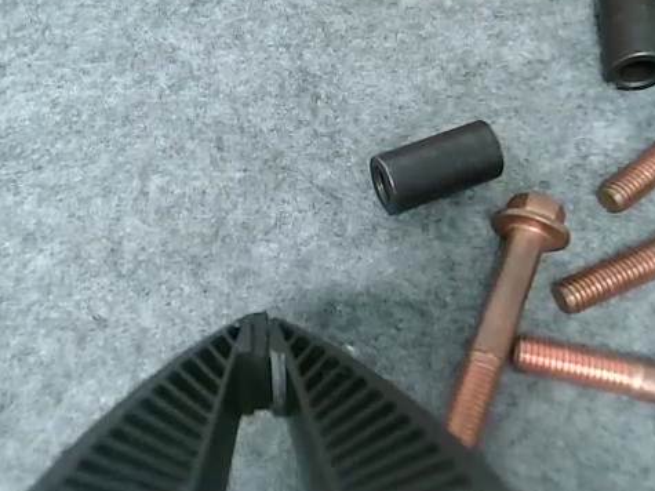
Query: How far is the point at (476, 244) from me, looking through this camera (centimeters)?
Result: The depth is 18.0 cm.
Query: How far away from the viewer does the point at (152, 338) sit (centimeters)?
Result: Around 17.1 cm.
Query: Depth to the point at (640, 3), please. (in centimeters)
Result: I'd estimate 19.3 cm.
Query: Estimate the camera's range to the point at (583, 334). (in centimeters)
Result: Close to 17.0 cm.
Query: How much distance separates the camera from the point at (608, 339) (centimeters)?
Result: Roughly 16.9 cm from the viewpoint.
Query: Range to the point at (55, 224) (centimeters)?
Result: Maybe 18.5 cm.
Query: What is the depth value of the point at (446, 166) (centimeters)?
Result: The depth is 17.3 cm.
